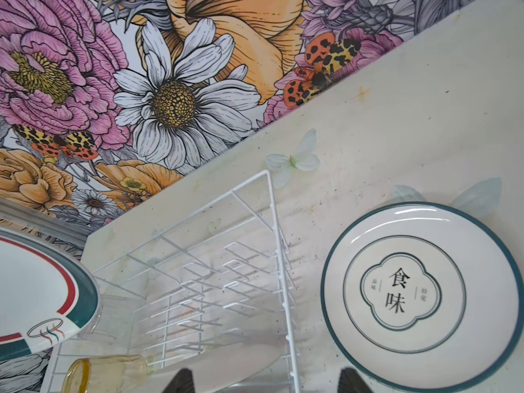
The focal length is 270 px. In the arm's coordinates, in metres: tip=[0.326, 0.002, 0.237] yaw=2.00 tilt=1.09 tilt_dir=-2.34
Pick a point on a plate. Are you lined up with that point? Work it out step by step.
Plate: at (424, 301)
Spot straight below the gripper: (390, 384)
Offset right in the image ~ 0.044 m
Offset up in the image ~ 0.067 m
Image right, in the arm's axes = (cos(yaw), sin(yaw)) = (cos(2.00), sin(2.00)) = (-0.416, 0.909)
Image up, in the arm's axes = (-sin(yaw), cos(yaw)) = (-0.909, -0.416)
Move = offset right * image right + offset up * image up = 0.044 * (-0.416, 0.909) + 0.067 * (-0.909, -0.416) = (-0.079, 0.012) m
Target = tip + move = (0.326, 0.002) + (-0.079, 0.012) = (0.247, 0.014) m
Length of the move = sqrt((-0.079)**2 + 0.012**2) = 0.080 m
Lined up (within 0.02 m)? 0.080 >= 0.02, so no
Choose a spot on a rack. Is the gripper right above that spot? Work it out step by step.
Rack: at (205, 283)
Spot straight below the gripper: (390, 384)
Offset right in the image ~ -0.274 m
Offset up in the image ~ 0.146 m
Image right, in the arm's axes = (cos(yaw), sin(yaw)) = (cos(2.00), sin(2.00)) = (-0.416, 0.909)
Image up, in the arm's axes = (-sin(yaw), cos(yaw)) = (-0.909, -0.416)
Move = offset right * image right + offset up * image up = -0.274 * (-0.416, 0.909) + 0.146 * (-0.909, -0.416) = (-0.019, -0.310) m
Target = tip + move = (0.326, 0.002) + (-0.019, -0.310) = (0.307, -0.308) m
Length of the move = sqrt((-0.019)**2 + (-0.310)**2) = 0.311 m
Lined up (within 0.02 m)? 0.311 >= 0.02, so no
